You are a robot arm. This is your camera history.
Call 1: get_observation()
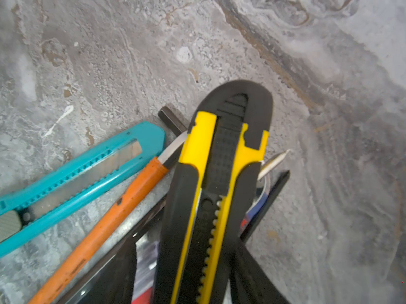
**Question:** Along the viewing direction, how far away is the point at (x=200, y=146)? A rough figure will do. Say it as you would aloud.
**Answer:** three inches

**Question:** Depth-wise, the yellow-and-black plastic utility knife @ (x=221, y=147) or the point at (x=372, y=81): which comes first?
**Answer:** the yellow-and-black plastic utility knife @ (x=221, y=147)

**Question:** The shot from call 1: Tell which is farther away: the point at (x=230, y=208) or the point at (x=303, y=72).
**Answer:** the point at (x=303, y=72)

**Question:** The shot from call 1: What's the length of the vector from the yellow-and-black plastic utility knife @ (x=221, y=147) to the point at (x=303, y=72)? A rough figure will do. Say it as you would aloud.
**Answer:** three inches

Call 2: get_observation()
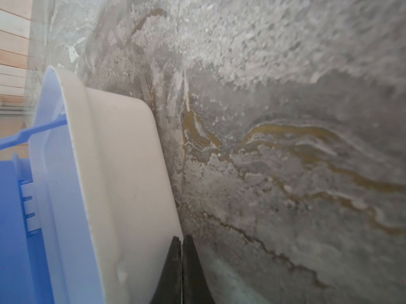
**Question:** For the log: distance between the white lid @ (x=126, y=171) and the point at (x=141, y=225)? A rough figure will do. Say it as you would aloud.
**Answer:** one inch

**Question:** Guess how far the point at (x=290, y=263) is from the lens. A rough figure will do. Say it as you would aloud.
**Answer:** three inches

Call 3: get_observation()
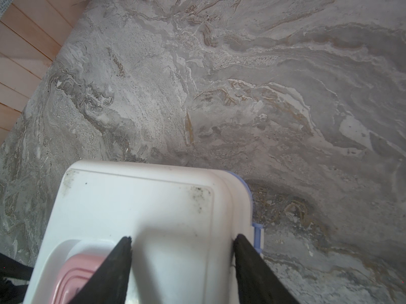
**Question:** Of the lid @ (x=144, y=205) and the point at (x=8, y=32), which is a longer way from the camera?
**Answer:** the point at (x=8, y=32)

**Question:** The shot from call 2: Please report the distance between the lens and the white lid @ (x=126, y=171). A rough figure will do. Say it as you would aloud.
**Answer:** three inches

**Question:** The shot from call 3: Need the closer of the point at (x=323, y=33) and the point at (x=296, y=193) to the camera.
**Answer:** the point at (x=296, y=193)

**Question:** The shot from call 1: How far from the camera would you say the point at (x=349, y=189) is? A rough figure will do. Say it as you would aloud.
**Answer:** five inches

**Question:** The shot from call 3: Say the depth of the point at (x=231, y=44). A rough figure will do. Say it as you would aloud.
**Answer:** eleven inches

